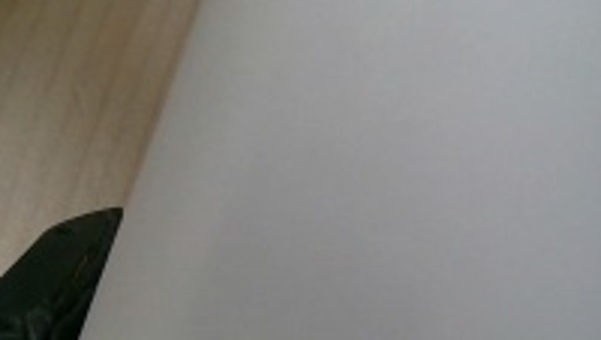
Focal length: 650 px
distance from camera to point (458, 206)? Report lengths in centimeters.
Close to 5.7 cm.

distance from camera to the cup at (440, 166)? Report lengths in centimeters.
Close to 5.8 cm.

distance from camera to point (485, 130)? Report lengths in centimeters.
Close to 5.9 cm.

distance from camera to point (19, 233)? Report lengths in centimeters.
Close to 14.6 cm.

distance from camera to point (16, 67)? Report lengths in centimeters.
Close to 16.0 cm.

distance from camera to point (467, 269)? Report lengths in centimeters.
Close to 5.5 cm.

